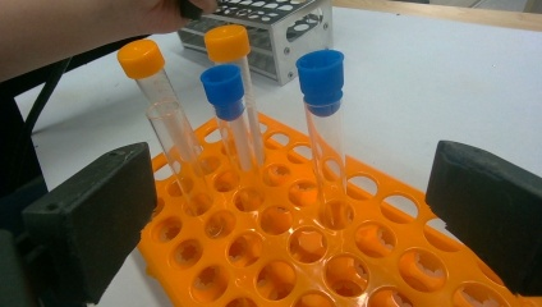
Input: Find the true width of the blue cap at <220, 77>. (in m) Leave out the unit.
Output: 0.015
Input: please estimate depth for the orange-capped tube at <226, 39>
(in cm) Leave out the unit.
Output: 12.7
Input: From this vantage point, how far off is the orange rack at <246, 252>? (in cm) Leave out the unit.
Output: 15.0
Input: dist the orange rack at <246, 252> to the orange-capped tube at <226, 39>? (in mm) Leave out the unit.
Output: 109
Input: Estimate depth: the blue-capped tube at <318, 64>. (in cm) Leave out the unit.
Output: 9.9
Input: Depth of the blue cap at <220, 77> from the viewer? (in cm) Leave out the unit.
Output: 11.4
